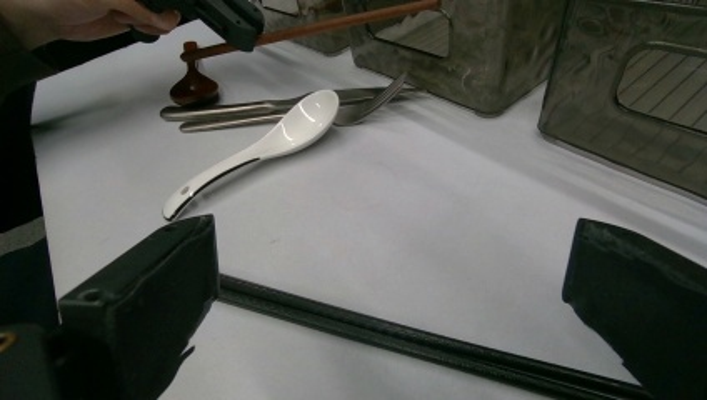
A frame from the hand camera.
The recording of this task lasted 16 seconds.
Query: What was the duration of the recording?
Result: 16 seconds
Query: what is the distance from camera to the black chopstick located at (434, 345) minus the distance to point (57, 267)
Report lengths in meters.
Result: -0.075 metres
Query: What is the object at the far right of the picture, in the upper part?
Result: It is a translucent grey container with an opening in its side.
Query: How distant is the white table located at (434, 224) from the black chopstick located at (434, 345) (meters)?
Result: 0.062 metres
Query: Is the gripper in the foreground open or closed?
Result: The gripper is open.
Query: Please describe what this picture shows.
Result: The picture shows a white surface holding a white spoon, metal cutlery, and long thin black sticks, with translucent grey containers behind them, a brown wooden utensil at the upper left, and black gripper jaws in the foreground.
